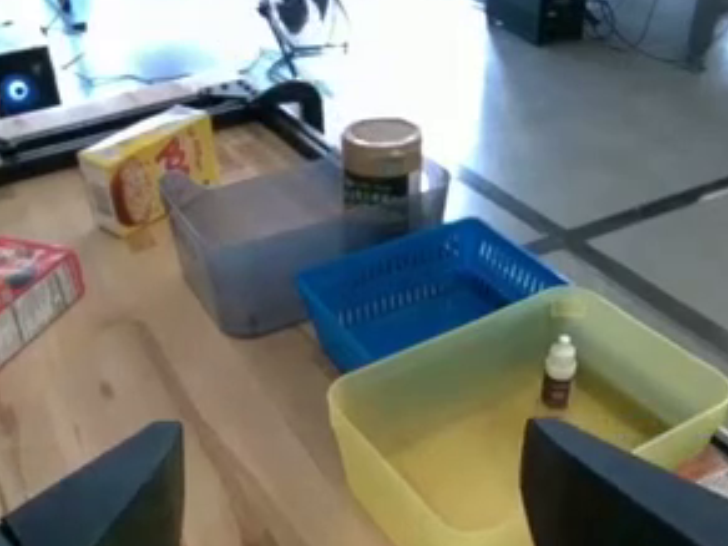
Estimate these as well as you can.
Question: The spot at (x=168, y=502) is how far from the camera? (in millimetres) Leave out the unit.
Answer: 91

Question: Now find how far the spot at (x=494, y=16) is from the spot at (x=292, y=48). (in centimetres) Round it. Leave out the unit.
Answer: 96

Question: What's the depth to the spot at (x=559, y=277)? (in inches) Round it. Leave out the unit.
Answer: 21

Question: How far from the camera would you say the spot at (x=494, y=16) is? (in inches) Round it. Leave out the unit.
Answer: 147

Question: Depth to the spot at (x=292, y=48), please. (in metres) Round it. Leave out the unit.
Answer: 3.40

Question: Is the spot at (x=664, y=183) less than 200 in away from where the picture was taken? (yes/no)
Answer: yes

